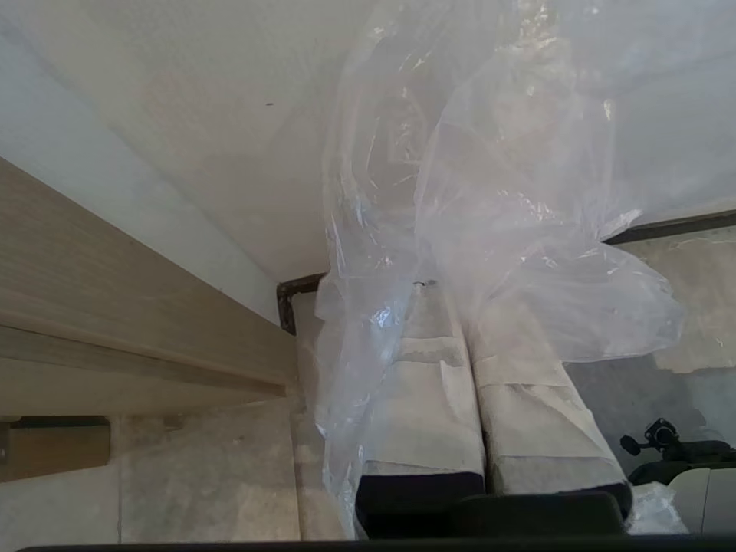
1. I'm trying to figure out if the spot at 724,405 or the spot at 320,49 is closer to the camera. Which?
spot at 320,49
2. distance from camera to the spot at 625,450? Report lengths in m. Just the number.
0.635
3. what's the gap in depth from the spot at 386,26 to the spot at 171,426
Report lengths in m. Just the number.
0.431
4. Work out how far the spot at 625,450 is from the spot at 386,26. Report lengths in m. Just the number.
0.611
